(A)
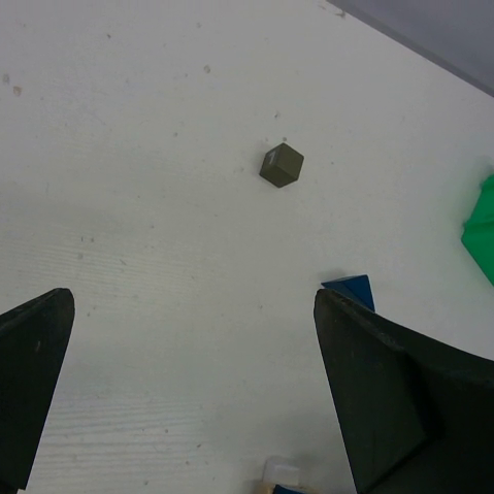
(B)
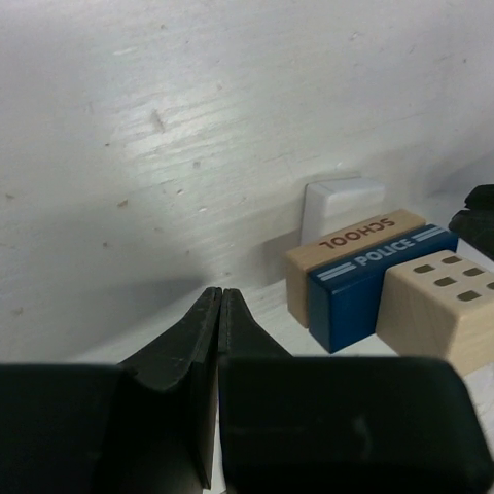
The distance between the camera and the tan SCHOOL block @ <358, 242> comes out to 5.8 inches.
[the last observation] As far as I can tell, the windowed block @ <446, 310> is 4.6 inches from the camera.
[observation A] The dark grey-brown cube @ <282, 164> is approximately 1.7 inches in width.
